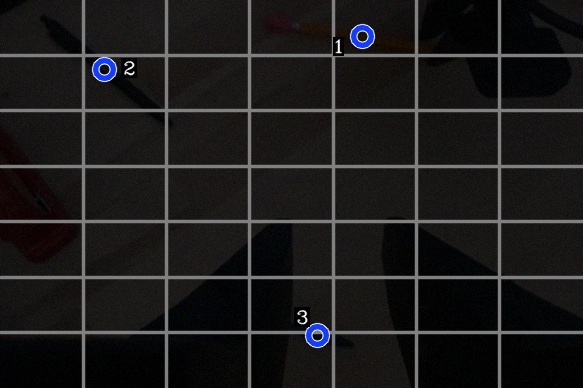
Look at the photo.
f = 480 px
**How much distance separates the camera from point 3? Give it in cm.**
approx. 34.6 cm

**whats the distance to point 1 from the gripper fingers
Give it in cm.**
approx. 33.7 cm

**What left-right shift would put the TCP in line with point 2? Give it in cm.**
16.2 cm left

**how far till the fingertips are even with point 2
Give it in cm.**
approx. 29.4 cm

